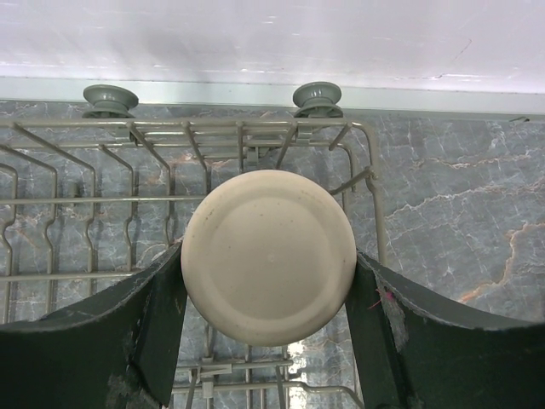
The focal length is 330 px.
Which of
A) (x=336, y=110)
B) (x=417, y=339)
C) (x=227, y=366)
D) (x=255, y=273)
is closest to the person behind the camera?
(x=417, y=339)

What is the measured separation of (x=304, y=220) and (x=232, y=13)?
0.564ft

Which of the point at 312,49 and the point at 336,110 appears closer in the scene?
the point at 336,110

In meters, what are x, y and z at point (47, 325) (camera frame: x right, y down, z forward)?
(-0.043, 0.023, 0.064)

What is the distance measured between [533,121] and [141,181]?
0.350 meters

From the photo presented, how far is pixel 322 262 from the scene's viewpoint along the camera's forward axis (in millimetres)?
116

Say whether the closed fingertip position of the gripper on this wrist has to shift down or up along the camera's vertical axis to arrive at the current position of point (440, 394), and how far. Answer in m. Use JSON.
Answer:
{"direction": "down", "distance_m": 0.017}

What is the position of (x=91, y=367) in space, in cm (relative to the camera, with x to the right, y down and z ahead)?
(-3.4, 3.1, 6.3)

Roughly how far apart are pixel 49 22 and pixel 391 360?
283mm

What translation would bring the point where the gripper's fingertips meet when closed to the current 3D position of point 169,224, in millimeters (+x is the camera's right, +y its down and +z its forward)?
(-78, -6, 112)

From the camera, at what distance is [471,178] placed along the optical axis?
0.287 metres

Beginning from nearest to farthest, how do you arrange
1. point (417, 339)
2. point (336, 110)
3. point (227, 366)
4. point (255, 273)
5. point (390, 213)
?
point (417, 339)
point (255, 273)
point (336, 110)
point (227, 366)
point (390, 213)

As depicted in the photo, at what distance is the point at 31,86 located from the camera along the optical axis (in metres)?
0.274

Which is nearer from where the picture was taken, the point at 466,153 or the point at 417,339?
the point at 417,339

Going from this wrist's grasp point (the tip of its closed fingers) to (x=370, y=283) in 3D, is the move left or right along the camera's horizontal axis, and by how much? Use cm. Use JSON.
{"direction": "right", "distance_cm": 3.3}

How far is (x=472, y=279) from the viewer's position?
273 millimetres

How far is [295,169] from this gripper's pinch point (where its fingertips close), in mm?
138

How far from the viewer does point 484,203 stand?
285 millimetres

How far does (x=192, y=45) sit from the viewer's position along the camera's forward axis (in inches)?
9.91

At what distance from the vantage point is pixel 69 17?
0.722 ft

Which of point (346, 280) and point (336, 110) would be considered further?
point (336, 110)

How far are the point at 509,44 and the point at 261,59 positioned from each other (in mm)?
191

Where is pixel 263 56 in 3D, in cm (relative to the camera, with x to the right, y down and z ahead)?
(-0.6, -12.0, 26.7)

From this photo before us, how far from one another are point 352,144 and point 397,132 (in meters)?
0.042

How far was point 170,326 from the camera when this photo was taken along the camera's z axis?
0.112 metres

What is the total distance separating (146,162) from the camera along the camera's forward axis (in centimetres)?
26.7

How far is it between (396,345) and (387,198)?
210mm
